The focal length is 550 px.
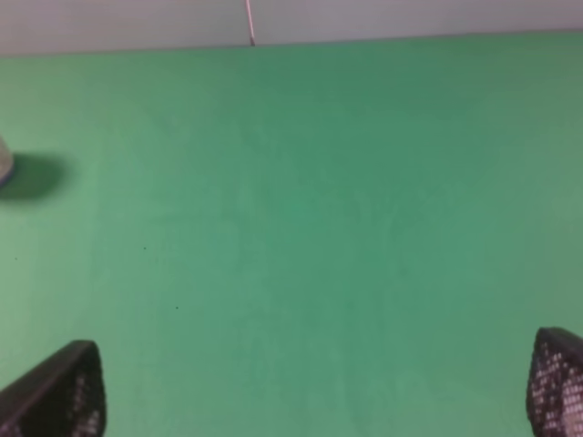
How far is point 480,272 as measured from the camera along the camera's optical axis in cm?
42.9

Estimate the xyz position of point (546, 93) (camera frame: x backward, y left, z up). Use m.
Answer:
(-0.567, -0.256, 0.128)

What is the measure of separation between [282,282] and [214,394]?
10.0 centimetres

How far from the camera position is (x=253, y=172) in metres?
0.52

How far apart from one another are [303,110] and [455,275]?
0.796ft

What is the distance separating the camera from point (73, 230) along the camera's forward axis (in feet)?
1.59

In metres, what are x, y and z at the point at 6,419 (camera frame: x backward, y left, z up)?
(-0.082, 0.042, -0.029)

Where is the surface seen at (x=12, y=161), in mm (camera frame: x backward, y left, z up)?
(-535, 268, 55)

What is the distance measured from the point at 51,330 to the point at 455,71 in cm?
46.8

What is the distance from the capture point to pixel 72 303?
0.44 meters

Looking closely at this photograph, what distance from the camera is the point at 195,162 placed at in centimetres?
53.4

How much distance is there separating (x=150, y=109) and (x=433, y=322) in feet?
1.21

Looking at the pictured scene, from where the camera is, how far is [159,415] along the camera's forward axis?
0.37m

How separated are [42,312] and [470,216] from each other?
13.85 inches

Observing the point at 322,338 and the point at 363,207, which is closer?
the point at 322,338

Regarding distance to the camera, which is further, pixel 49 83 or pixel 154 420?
pixel 49 83

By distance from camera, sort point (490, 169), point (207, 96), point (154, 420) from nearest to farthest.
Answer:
point (154, 420)
point (490, 169)
point (207, 96)

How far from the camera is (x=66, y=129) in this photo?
57.8cm

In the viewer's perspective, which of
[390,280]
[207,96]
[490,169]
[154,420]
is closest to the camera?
[154,420]

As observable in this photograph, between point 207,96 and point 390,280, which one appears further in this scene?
point 207,96

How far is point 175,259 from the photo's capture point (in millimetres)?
458

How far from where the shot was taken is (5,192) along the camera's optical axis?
52.2 centimetres

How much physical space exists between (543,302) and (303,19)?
1.316 feet
